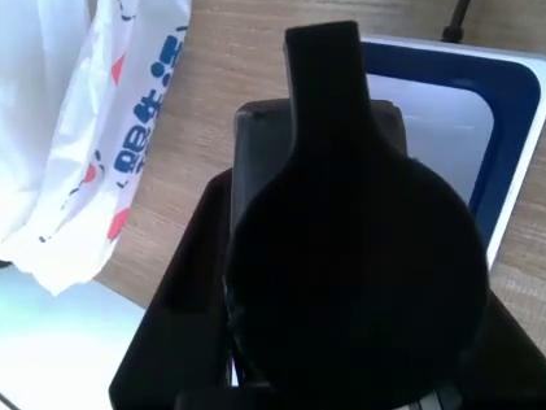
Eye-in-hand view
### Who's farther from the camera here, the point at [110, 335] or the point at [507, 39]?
the point at [110, 335]

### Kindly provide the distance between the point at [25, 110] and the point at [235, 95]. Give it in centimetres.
about 19.1cm

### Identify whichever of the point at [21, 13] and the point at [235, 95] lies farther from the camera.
the point at [21, 13]

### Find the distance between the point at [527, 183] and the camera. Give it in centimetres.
about 19.8cm

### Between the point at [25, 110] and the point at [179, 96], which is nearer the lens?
the point at [179, 96]

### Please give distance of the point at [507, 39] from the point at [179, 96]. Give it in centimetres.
about 19.9cm

